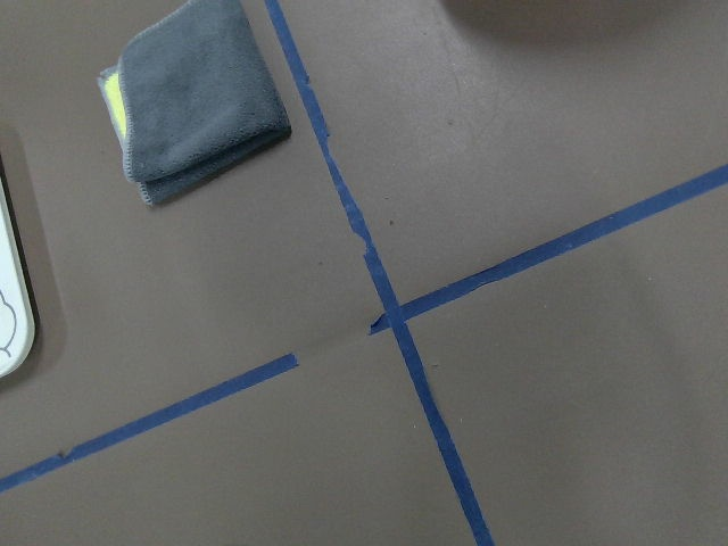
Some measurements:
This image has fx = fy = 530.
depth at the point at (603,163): 12.3 inches
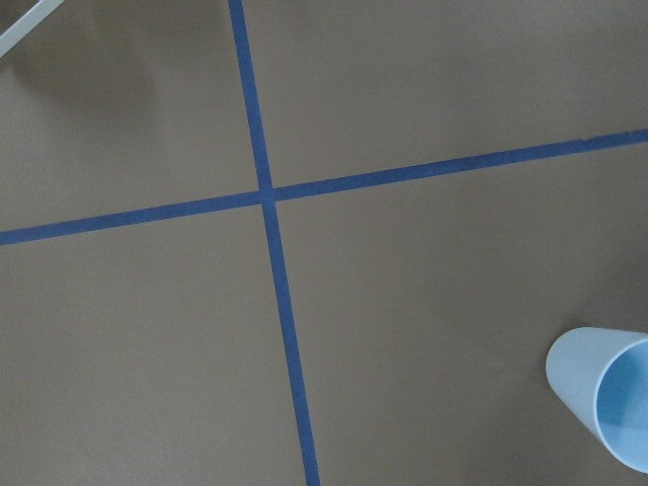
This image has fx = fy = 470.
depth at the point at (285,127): 13.5 inches
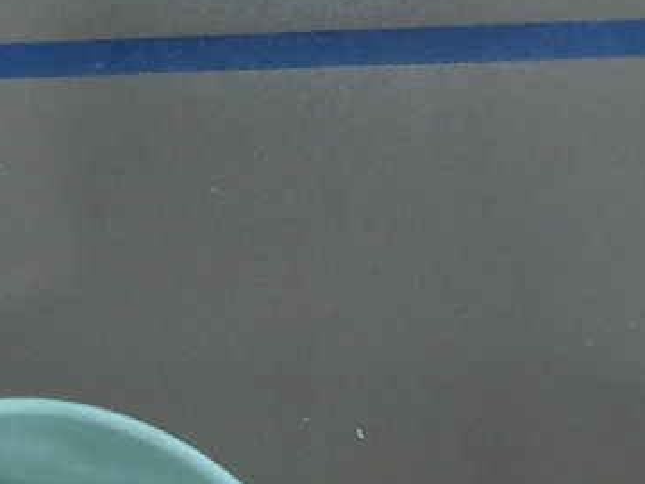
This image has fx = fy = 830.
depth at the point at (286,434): 8.2 inches
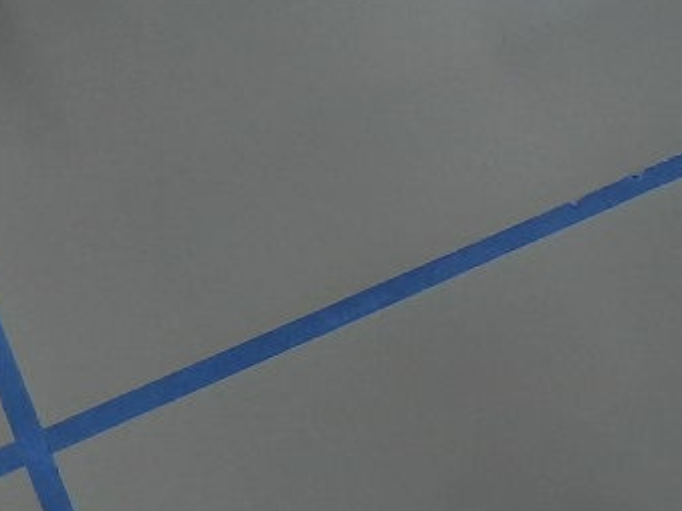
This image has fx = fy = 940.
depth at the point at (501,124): 15.6 inches
